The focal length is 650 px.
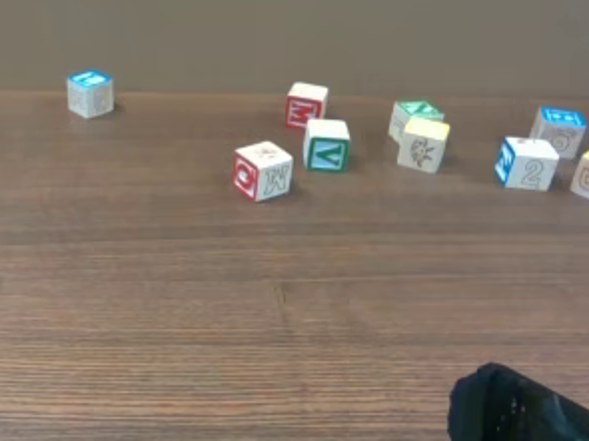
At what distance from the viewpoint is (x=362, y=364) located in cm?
34.9

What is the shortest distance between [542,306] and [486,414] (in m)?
0.331

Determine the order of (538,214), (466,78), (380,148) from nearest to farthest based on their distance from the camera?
1. (538,214)
2. (380,148)
3. (466,78)

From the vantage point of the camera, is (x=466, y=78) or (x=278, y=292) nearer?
(x=278, y=292)

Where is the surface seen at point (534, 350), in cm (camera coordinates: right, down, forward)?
(12.2, 6.7, 37.9)

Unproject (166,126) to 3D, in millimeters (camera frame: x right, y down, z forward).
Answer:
(-110, -80, 545)

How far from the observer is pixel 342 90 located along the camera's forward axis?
0.643 metres

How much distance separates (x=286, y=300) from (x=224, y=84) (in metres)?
0.301

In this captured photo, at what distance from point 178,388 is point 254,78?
1.226 ft

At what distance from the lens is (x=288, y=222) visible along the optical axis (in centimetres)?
44.8

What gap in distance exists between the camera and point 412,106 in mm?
560

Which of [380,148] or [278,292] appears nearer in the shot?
[278,292]

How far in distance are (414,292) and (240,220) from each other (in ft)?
0.390

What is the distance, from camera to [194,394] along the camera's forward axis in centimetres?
31.4

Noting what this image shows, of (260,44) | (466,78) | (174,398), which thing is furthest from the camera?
(466,78)

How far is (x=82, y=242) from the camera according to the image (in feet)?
1.303

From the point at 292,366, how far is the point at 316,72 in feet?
1.183

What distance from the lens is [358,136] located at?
57.0cm

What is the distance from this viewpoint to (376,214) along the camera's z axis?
0.470m

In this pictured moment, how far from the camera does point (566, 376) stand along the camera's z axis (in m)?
0.365

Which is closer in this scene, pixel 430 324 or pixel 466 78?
pixel 430 324

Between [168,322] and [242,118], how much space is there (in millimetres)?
265

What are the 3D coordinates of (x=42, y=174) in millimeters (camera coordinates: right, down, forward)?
(-186, -33, 456)
